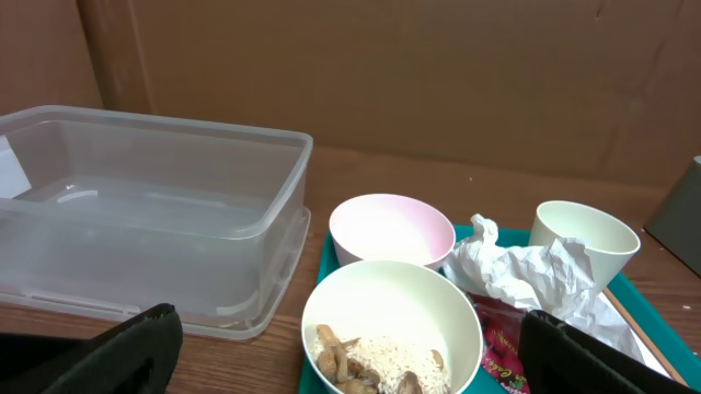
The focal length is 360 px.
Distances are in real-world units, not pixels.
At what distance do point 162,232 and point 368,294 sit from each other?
6.21 inches

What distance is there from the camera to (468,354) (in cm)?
23.6

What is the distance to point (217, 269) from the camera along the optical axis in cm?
24.7

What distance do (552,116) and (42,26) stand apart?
2.535 feet

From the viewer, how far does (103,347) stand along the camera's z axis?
0.067 metres

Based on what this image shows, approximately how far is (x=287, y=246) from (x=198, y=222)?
0.383 feet

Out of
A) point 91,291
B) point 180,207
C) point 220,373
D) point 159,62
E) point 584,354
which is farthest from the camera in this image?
point 159,62

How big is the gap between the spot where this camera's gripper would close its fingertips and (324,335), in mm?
164

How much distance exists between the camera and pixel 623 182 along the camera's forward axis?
23.10 inches

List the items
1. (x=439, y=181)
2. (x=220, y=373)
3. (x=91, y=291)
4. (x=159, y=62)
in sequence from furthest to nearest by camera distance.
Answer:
(x=159, y=62) → (x=439, y=181) → (x=91, y=291) → (x=220, y=373)

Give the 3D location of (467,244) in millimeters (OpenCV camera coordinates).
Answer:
(103, 42, 318)

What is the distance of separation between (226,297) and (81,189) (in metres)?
0.301

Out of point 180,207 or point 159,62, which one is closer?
point 180,207

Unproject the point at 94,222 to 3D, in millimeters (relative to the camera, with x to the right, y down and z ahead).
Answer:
(-168, 16, 230)

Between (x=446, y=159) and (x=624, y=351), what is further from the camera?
(x=446, y=159)

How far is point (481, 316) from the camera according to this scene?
0.283m

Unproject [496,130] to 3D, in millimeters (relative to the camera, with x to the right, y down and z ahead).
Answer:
(235, -110, 576)

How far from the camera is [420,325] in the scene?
279mm

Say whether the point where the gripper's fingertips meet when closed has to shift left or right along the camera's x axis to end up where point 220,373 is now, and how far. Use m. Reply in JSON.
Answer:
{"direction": "left", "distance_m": 0.092}

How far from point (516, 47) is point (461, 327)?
434 mm

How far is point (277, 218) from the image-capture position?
25.5 cm

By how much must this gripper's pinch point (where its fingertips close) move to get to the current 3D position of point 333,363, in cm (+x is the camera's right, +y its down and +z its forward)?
(-1.0, 6.9, 12.5)

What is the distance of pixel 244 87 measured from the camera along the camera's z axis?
0.591 meters

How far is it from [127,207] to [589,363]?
46.4 centimetres

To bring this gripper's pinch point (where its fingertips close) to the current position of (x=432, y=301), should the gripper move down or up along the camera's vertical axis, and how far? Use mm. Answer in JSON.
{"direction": "down", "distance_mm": 47}

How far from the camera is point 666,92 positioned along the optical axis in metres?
0.519

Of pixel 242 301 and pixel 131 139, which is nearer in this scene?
pixel 242 301
